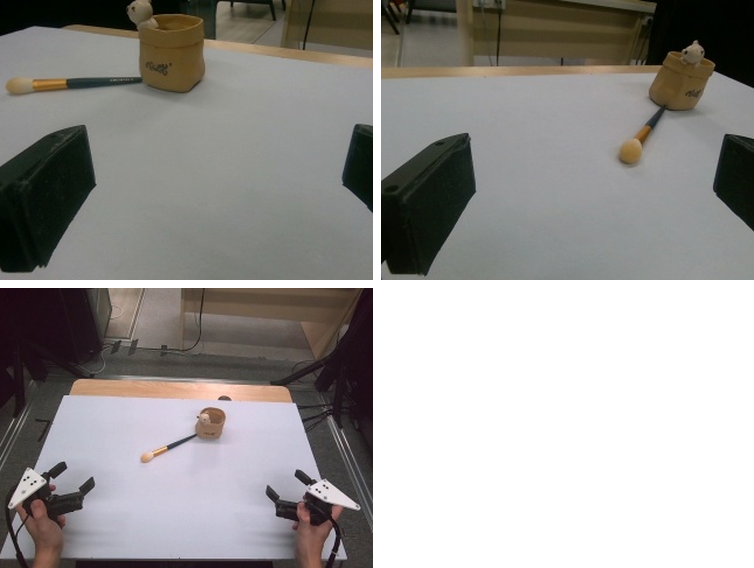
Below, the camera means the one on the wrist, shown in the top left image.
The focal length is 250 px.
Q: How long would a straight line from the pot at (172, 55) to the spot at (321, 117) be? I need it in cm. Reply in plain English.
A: The spot at (321, 117) lies at a distance from the pot at (172, 55) of about 17.5 centimeters.
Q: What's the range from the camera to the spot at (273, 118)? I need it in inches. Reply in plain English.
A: In camera coordinates, the spot at (273, 118) has a depth of 10.0 inches.
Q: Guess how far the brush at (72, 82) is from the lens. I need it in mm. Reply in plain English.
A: The brush at (72, 82) sits 350 millimeters from the camera.
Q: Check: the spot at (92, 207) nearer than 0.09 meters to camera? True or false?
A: False
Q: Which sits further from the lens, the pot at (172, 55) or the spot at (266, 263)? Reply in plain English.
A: Between the spot at (266, 263) and the pot at (172, 55), the more distant from the lens is the pot at (172, 55).
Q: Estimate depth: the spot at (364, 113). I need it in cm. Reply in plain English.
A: In this image, the depth of the spot at (364, 113) is roughly 24.4 centimeters.
